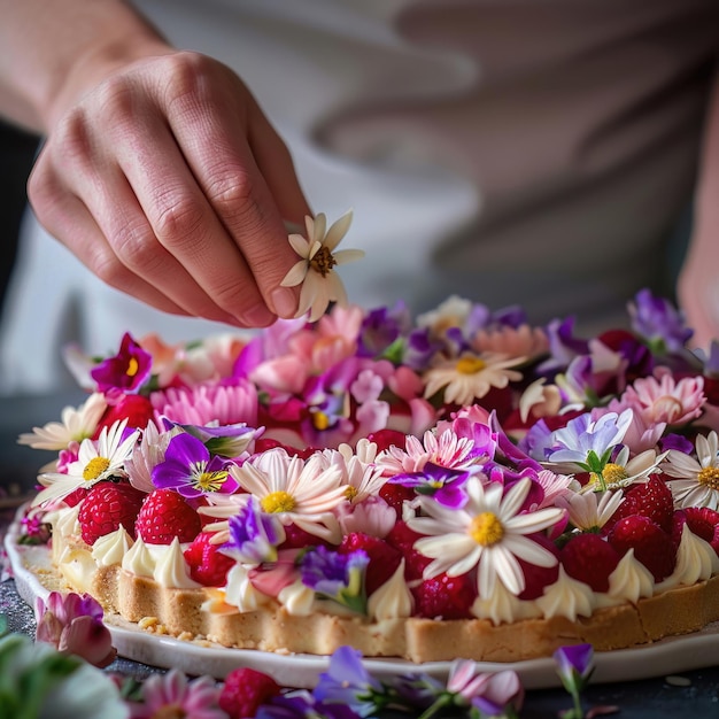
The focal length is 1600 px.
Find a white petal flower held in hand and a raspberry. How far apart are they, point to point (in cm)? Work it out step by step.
White petal flower held in hand: at (319, 264), depth ≈ 61.3 cm
Raspberry: at (647, 504), depth ≈ 54.8 cm
Offset across the image ≈ 14.3 cm
Depth offset = 61.3 − 54.8 = 6.5 cm
Distance = √(offset across the image² + depth offset²) = √(14.3² + 6.5²) = 15.7 cm
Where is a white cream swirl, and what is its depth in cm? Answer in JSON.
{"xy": [392, 597], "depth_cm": 51.4}
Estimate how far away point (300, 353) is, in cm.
70.1
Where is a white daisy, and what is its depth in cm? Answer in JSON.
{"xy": [484, 535], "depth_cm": 50.7}
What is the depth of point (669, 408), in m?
0.631
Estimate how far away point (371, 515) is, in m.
0.530
